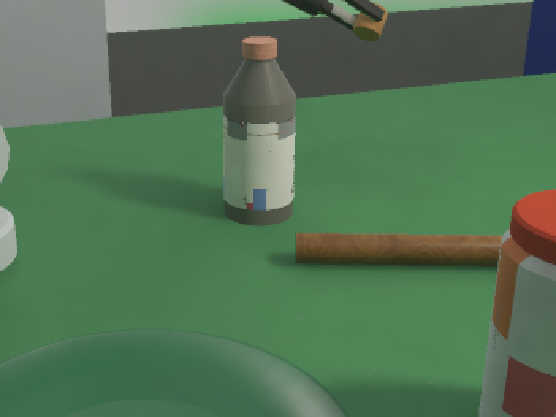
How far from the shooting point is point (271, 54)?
0.710 m

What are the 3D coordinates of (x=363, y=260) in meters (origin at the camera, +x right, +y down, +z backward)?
(0.067, 0.041, -0.671)

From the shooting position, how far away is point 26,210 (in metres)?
0.772

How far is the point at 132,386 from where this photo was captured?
1.667ft

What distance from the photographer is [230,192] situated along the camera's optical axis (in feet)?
2.458

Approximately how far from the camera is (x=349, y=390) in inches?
20.62

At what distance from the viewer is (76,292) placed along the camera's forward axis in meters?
0.628

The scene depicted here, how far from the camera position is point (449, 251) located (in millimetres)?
668

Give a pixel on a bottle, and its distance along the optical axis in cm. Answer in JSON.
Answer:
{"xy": [258, 138], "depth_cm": 71.7}

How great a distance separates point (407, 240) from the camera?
2.200 ft

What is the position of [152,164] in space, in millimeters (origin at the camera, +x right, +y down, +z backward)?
(-135, -48, -892)
